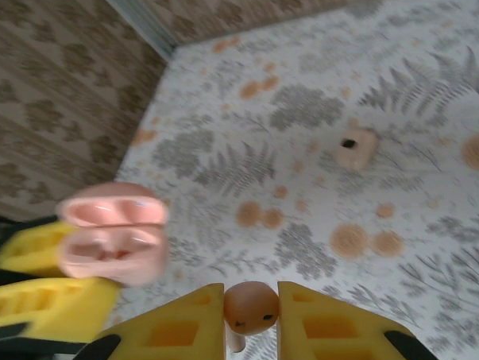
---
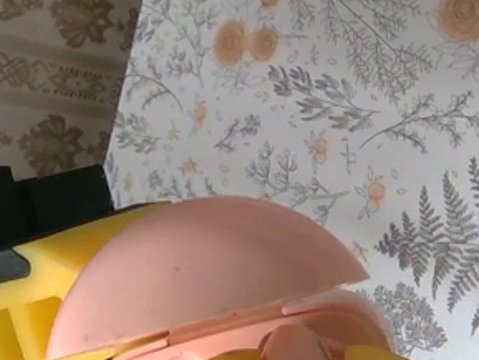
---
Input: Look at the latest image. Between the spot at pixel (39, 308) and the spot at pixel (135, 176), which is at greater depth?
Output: spot at pixel (135, 176)
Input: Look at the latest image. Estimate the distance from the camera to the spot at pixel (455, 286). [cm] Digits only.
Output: 38.3
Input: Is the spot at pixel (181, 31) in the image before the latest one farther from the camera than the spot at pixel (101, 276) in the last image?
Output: Yes.
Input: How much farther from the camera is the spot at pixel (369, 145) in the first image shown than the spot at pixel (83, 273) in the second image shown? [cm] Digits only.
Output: 27.5
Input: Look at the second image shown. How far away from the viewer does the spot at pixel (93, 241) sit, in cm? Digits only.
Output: 12.3
